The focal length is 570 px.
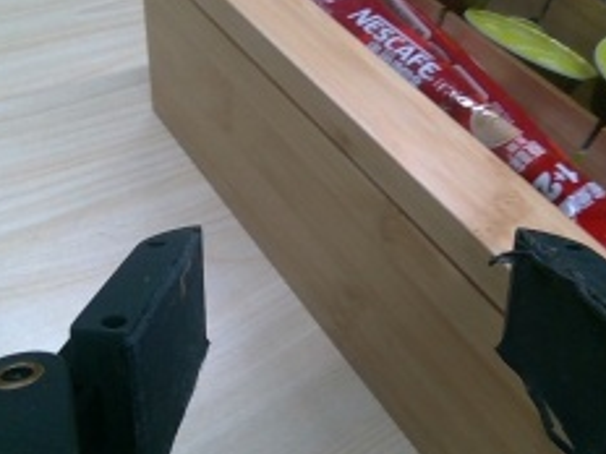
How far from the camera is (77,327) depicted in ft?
0.229

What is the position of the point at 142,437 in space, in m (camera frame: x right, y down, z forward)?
(-0.020, 0.027, 0.072)

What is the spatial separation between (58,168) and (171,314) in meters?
0.175

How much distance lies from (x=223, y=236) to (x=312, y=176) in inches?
2.62

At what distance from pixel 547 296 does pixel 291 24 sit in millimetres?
113

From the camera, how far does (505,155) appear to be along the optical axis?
153mm

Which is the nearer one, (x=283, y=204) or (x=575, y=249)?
(x=575, y=249)

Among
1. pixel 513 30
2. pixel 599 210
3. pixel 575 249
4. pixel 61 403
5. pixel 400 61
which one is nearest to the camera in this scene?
pixel 61 403

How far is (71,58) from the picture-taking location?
0.282 meters

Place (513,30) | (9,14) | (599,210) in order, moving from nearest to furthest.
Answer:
(599,210)
(513,30)
(9,14)

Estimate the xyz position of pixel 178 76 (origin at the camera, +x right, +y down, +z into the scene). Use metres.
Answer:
(-0.049, -0.059, 0.225)

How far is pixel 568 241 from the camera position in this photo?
91mm

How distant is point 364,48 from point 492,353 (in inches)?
3.54

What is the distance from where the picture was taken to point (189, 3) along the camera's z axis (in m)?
0.194

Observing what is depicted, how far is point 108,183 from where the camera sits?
0.759ft

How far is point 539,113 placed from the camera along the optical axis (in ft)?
0.600

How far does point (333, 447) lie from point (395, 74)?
0.113m

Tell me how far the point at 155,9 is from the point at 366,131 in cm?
12.4

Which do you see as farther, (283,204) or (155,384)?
(283,204)

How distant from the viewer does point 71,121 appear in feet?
0.829

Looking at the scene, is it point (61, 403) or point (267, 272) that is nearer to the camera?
point (61, 403)

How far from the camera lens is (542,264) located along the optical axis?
8.6 centimetres

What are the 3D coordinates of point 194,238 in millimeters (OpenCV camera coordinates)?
(-18, 2, 96)
